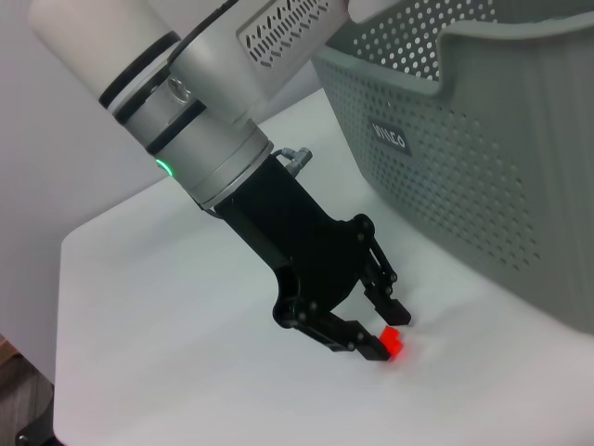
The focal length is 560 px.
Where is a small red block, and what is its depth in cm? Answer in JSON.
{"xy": [392, 342], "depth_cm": 37.1}
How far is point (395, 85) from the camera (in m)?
0.320
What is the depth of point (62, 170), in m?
0.744
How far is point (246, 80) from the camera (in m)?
0.262
